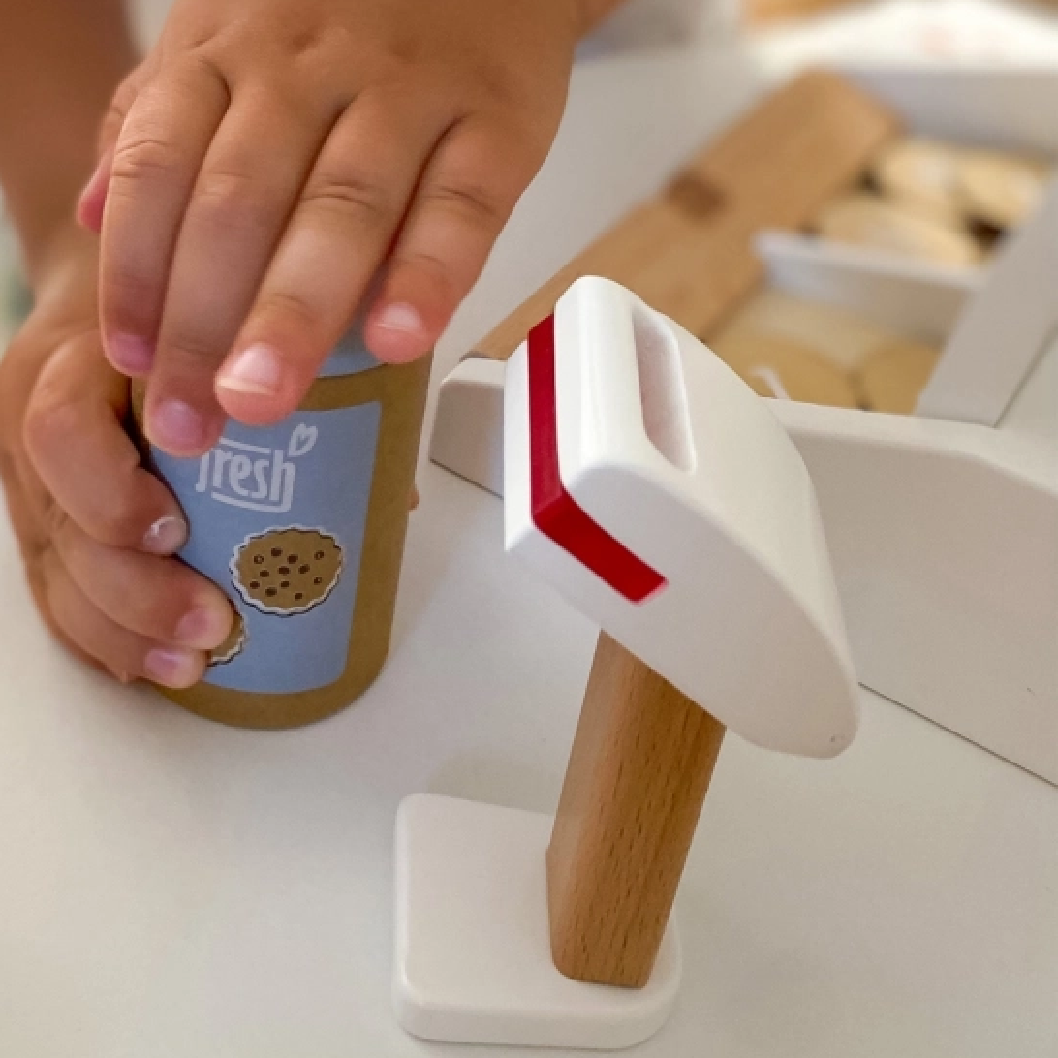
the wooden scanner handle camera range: 0.340 meters
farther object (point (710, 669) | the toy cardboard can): The toy cardboard can
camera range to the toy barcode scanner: 0.324 meters
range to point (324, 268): 0.328 meters
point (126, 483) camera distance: 0.375 meters
